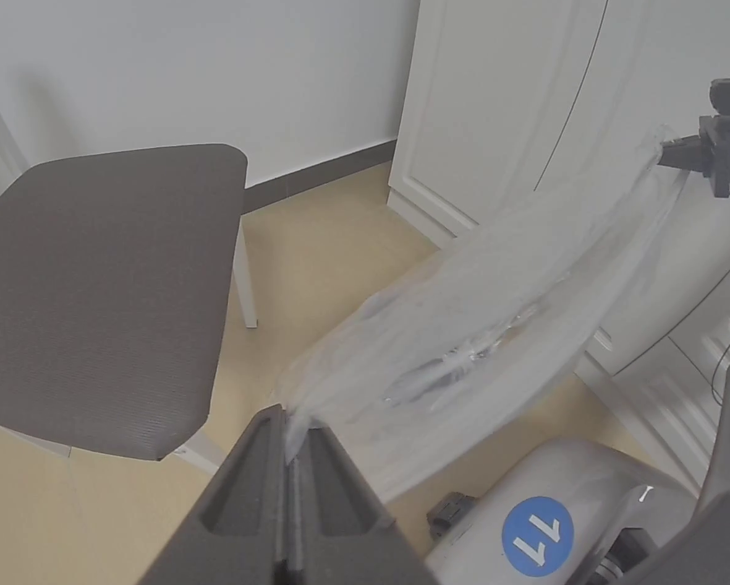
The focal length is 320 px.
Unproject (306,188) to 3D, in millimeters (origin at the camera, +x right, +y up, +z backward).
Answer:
(-190, 348, -1024)

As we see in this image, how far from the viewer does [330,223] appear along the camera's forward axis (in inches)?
37.60

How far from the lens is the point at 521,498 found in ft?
1.166

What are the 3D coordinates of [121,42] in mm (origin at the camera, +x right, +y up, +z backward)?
(-444, 478, -375)

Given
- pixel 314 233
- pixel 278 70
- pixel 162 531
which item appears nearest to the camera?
pixel 162 531

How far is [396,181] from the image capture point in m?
0.942

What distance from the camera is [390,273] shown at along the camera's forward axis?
873 millimetres

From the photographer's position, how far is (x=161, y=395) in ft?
0.575

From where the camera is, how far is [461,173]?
0.761 metres

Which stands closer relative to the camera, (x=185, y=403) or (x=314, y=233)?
(x=185, y=403)

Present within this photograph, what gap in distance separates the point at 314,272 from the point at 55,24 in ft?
2.650

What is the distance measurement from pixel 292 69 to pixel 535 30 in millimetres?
571

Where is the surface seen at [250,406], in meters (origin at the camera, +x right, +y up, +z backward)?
(-0.217, -0.232, -0.598)

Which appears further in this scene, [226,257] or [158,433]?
[226,257]

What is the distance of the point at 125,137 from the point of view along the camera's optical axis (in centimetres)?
51.6

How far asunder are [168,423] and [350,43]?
0.967m

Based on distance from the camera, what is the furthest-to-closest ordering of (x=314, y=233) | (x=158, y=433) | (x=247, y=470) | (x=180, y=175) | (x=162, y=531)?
(x=314, y=233), (x=162, y=531), (x=180, y=175), (x=158, y=433), (x=247, y=470)

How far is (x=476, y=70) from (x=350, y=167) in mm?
599

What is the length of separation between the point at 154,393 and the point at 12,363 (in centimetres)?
12.9

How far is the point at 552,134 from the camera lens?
1.802ft

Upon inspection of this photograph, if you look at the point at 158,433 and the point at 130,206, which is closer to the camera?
the point at 158,433

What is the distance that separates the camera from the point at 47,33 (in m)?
0.261

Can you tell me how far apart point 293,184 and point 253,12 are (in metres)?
0.535
